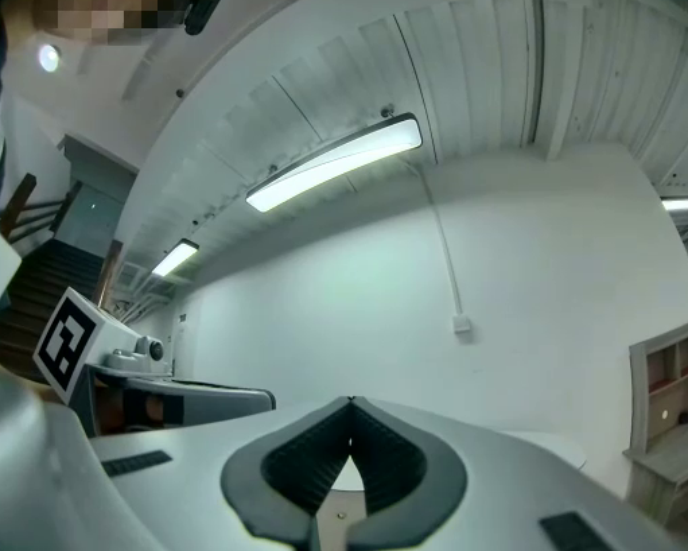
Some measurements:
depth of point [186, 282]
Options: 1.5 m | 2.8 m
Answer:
2.8 m
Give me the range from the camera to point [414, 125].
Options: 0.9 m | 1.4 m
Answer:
0.9 m
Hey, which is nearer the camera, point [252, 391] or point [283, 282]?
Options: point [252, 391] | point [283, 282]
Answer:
point [252, 391]
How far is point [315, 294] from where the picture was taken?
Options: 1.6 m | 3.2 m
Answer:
1.6 m
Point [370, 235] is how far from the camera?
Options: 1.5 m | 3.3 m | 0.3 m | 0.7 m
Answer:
1.5 m
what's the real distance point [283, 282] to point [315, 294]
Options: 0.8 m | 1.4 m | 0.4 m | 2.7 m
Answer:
0.4 m
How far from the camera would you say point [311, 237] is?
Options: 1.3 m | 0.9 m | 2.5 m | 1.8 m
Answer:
1.8 m
